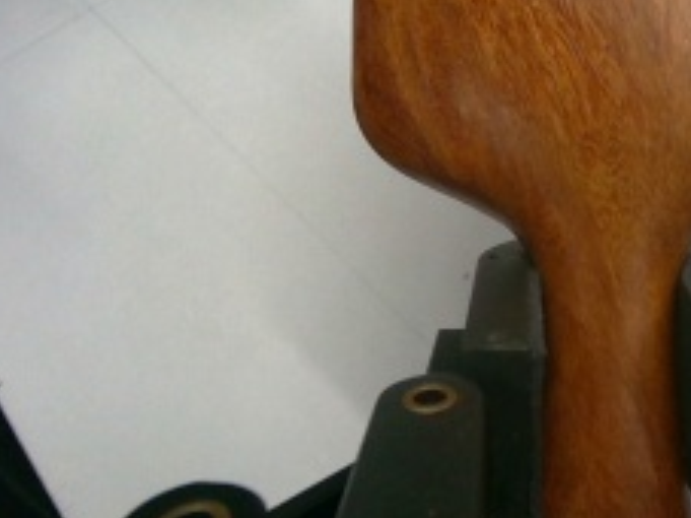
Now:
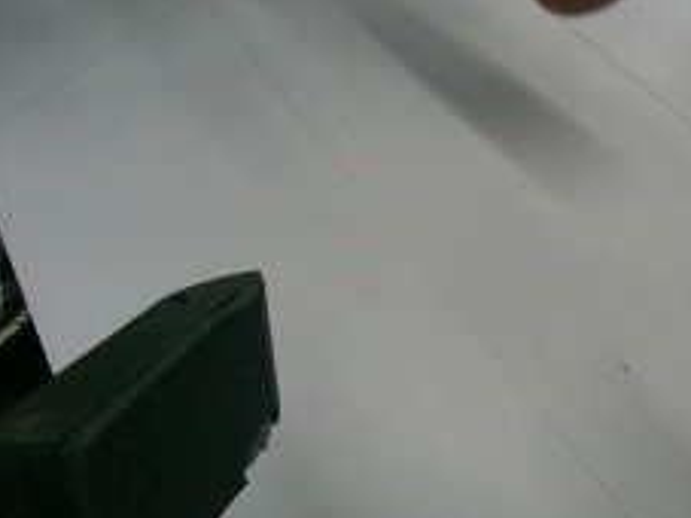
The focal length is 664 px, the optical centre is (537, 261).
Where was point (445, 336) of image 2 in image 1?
[320, 270]
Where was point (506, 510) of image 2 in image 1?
[373, 395]
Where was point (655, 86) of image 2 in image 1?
hidden
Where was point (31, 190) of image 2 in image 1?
out of view
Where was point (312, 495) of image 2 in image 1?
[208, 404]
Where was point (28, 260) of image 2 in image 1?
out of view
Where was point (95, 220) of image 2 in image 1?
out of view
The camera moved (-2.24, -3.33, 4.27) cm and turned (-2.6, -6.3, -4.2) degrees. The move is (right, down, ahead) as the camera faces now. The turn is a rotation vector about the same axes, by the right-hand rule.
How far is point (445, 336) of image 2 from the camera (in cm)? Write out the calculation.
In image 1: (320, 270)
Lens distortion: small
Without the rotation = (320, 270) rotated by (2.6, 6.3, 4.2) degrees = (399, 227)
Parallax in y = 227 - 336 = -109 px
Pixels from centre = 227 - 261 = -34 px
Depth = (focal length × move down - pixels from centre × move ahead) / parallax = (664 × (-3.33) - (-34) × 4.27) / (-109) = (-2211.12 - (-145.18)) / (-109) = -2065.94 / (-109) = 19.0 cm
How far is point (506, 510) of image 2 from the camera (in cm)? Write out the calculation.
In image 1: (373, 395)
Lens distortion: small
Without the rotation = (373, 395) rotated by (2.6, 6.3, 4.2) degrees = (442, 352)
Parallax in y = 352 - 510 = -158 px
Pixels from centre = 352 - 261 = 91 px
Depth = (focal length × move down - pixels from centre × move ahead) / parallax = (664 × (-3.33) - 91 × 4.27) / (-158) = (-2211.12 - 388.57) / (-158) = -2599.69 / (-158) = 16.5 cm
